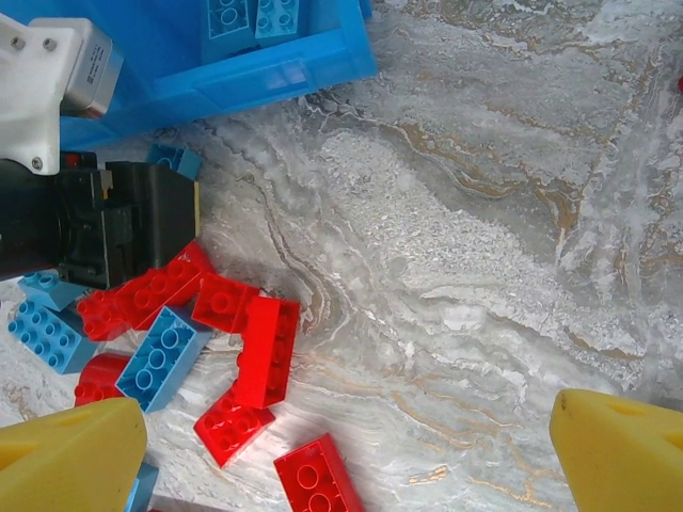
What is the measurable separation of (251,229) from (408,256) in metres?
0.112

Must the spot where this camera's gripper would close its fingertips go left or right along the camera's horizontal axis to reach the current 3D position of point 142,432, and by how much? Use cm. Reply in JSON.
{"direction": "left", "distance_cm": 4.7}

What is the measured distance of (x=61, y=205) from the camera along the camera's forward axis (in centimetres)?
19.9

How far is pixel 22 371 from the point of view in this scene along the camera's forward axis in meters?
0.327

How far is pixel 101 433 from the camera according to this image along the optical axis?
0.260ft

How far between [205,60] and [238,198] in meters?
0.116

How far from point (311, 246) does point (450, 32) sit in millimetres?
172

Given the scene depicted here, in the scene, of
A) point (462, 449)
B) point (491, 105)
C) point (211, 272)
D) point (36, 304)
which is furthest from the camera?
point (36, 304)

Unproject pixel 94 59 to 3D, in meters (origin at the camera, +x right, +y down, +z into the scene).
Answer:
(-0.121, -0.096, 0.200)

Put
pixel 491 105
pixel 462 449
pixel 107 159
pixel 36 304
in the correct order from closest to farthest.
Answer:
pixel 462 449
pixel 491 105
pixel 36 304
pixel 107 159

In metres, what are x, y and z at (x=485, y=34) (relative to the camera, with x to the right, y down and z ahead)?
(0.093, -0.146, 0.272)

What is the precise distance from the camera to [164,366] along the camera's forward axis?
10.70 inches

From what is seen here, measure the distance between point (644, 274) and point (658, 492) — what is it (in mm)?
200

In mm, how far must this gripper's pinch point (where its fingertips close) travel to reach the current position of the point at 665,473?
57

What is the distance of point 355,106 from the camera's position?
0.943ft

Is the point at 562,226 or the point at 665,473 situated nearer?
the point at 665,473

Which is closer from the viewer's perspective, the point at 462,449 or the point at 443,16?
the point at 462,449

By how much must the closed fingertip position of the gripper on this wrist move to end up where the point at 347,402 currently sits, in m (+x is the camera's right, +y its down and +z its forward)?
(0.002, 0.055, 0.163)

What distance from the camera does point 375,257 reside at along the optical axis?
0.875 feet

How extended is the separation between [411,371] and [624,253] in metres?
0.137

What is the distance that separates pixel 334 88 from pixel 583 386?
0.244 meters

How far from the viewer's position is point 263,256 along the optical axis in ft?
0.943

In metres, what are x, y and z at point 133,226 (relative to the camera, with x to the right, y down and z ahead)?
(-0.111, -0.016, 0.220)

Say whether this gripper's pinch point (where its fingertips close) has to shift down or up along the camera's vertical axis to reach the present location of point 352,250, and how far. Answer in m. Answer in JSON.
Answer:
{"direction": "up", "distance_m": 0.040}

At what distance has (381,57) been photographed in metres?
0.289

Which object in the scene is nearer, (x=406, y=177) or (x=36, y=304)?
(x=406, y=177)

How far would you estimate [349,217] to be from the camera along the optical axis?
276 mm
